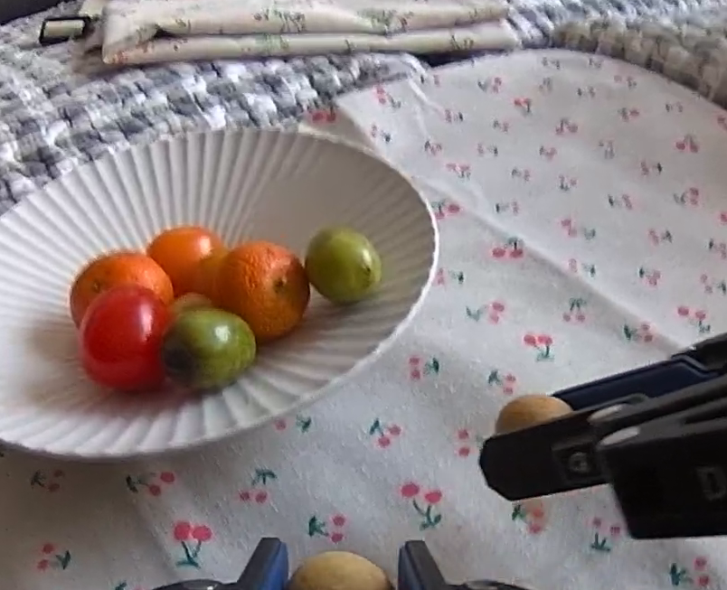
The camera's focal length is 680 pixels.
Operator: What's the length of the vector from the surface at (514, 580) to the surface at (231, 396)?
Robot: approximately 11.0 cm
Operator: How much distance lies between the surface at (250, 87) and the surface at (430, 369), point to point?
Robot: approximately 24.8 cm
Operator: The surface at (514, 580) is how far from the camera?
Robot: approximately 18.7 cm
